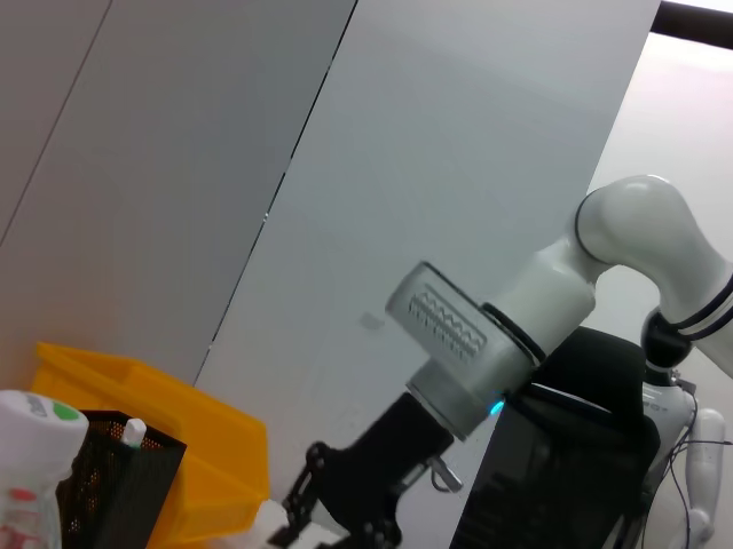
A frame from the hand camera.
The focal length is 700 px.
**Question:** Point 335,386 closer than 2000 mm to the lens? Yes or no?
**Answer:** Yes

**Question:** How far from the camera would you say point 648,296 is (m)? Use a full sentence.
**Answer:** Point 648,296 has a depth from the camera of 2.420 m.

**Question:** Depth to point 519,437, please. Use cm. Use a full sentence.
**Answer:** Along the camera's viewing axis, point 519,437 is 188.3 cm out.

